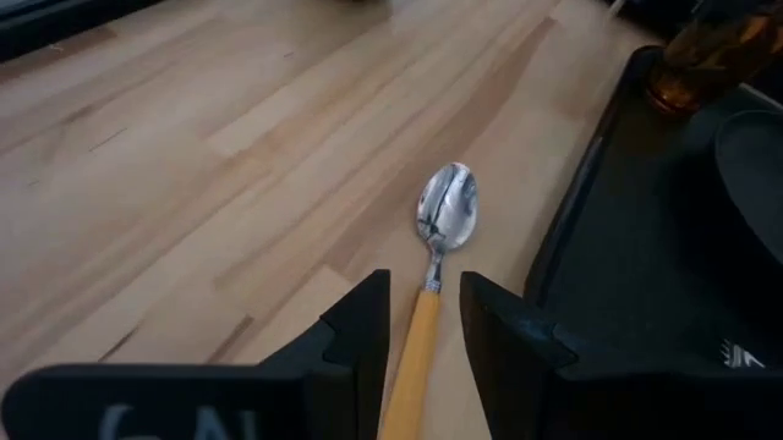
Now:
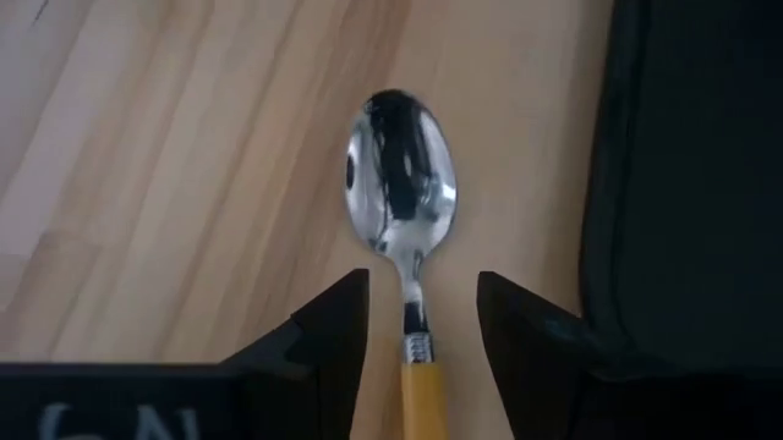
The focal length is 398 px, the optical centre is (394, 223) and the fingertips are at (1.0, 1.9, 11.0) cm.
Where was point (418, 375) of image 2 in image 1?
[427, 298]
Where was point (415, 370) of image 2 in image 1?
[427, 294]
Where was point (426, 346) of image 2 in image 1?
[437, 286]
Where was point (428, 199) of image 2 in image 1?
[459, 224]
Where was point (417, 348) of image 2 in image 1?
[432, 285]
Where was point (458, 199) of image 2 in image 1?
[476, 227]
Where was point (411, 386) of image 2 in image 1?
[422, 303]
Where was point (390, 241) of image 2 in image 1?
[431, 237]
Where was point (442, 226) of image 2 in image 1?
[462, 238]
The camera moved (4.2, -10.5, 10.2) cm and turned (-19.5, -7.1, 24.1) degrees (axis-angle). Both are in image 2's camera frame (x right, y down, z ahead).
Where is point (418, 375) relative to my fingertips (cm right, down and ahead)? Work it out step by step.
Match in image 1: (427, 298)
Lens distortion: small
Corrected for the turn = (427, 298) rotated by (19.5, 7.1, -24.1) degrees = (476, 134)
Disparity in y = 134 - 375 = -241 px
Pixels from centre = 134 - 223 = -89 px
Depth = (focal length * move down - pixels from centre * move ahead) / disparity = (398 * (-10.5) - (-89) * 10.2) / (-241) = (-4179 - (-907.8)) / (-241) = -3271.2 / (-241) = 13.6 cm
Right of the camera = (x - centre x) * depth / focal length = (418 - 394) * 13.6 / 398 = 0.8 cm
Down from the camera = (y - centre y) * depth / focal length = (375 - 223) * 13.6 / 398 = 5.2 cm
Offset = (right, down, depth) - fingertips = (0.8, 5.2, 13.6) - (1.0, 1.9, 11.0) = (-0.2, 3.3, 2.6) cm
Would the fingertips close on that exact spot? no
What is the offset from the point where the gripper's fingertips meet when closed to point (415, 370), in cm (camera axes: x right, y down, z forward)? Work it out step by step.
Match in image 1: (427, 294)
Lens distortion: small
Corrected for the turn = (427, 294) rotated by (19.5, 7.1, -24.1) degrees = (475, 130)
Disparity in y = 130 - 370 = -240 px
Pixels from centre = 130 - 223 = -93 px
Depth = (focal length * move down - pixels from centre * move ahead) / disparity = (398 * (-10.5) - (-93) * 10.2) / (-240) = (-4179 - (-948.6)) / (-240) = -3230.4 / (-240) = 13.5 cm
Right of the camera = (x - centre x) * depth / focal length = (415 - 394) * 13.5 / 398 = 0.7 cm
Down from the camera = (y - centre y) * depth / focal length = (370 - 223) * 13.5 / 398 = 5.0 cm
Offset = (right, down, depth) - fingertips = (0.7, 5.0, 13.5) - (1.0, 1.9, 11.0) = (-0.3, 3.1, 2.5) cm
Would the fingertips close on that exact spot? no
